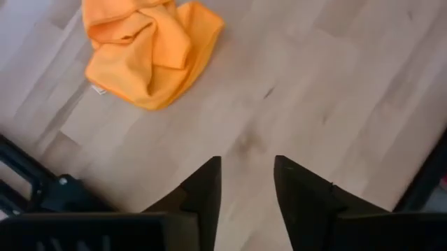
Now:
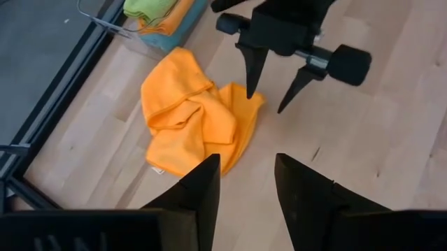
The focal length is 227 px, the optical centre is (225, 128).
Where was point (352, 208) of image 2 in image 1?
on the gripper
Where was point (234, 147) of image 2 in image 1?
[186, 73]
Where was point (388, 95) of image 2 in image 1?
[354, 42]
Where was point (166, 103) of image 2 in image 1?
[113, 13]
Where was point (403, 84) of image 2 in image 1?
[371, 33]
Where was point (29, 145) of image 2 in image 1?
out of view
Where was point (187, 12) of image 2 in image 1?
out of view
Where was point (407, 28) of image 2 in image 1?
out of view
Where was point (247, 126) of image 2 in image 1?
[202, 53]
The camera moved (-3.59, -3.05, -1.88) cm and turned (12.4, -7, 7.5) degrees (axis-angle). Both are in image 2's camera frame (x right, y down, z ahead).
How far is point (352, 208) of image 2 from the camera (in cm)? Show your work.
Match in image 1: it moves with the camera, so can't triangulate
Estimated depth ~ 5.8 cm
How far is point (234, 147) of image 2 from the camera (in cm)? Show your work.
Match in image 1: (186, 73)
Lens distortion: small
Corrected for the turn = (186, 73) rotated by (-12.4, 7, -7.5) degrees = (211, 127)
Shift in x = 211 - 234 = -23 px
Pixels from centre = 211 - 225 = -14 px
Depth = (focal length * move right - pixels from centre * move ahead) / shift = (227 * (-3.59) - (-14) * (-1.88)) / (-23) = (-814.93 - 26.32) / (-23) = -841.25 / (-23) = 36.6 cm
